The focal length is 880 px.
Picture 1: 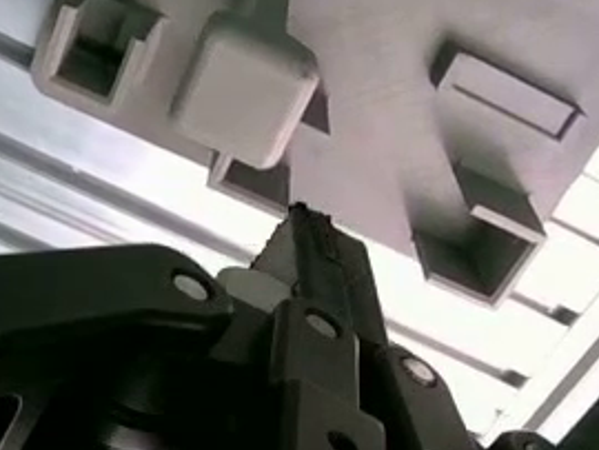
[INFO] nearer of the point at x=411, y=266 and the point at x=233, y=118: the point at x=233, y=118
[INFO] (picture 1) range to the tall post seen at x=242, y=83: 0.21 m
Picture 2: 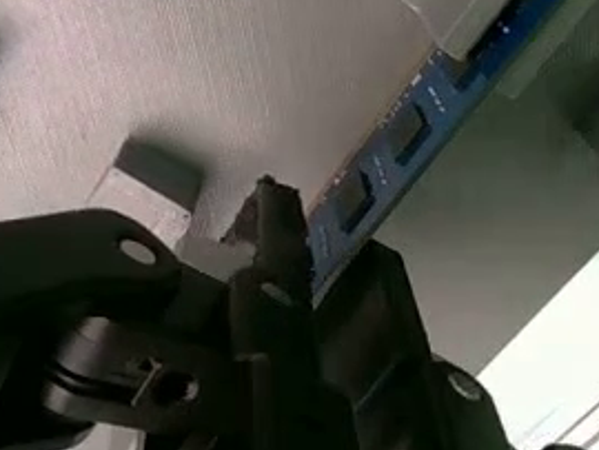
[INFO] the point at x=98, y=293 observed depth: 0.10 m
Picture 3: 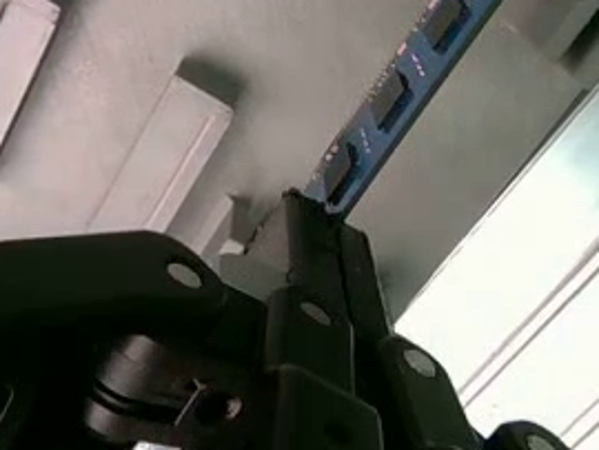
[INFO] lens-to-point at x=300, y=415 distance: 0.09 m
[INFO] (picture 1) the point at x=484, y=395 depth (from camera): 0.42 m
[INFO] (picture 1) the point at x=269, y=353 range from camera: 0.12 m
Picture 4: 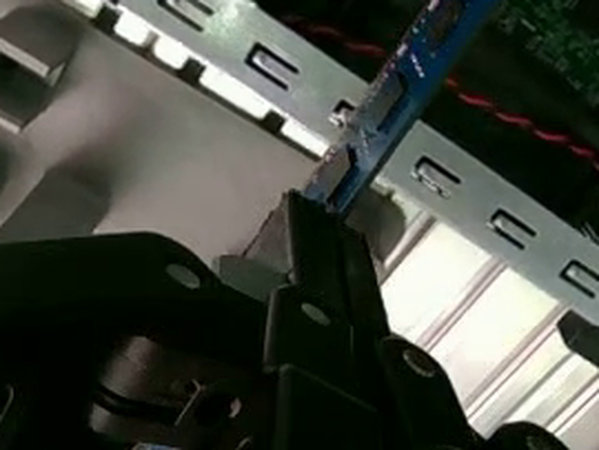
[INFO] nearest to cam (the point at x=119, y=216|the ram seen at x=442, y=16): the ram seen at x=442, y=16
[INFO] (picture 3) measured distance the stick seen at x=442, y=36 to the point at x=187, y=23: 0.08 m
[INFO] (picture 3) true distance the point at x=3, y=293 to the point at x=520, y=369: 0.21 m
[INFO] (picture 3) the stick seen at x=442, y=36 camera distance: 0.16 m
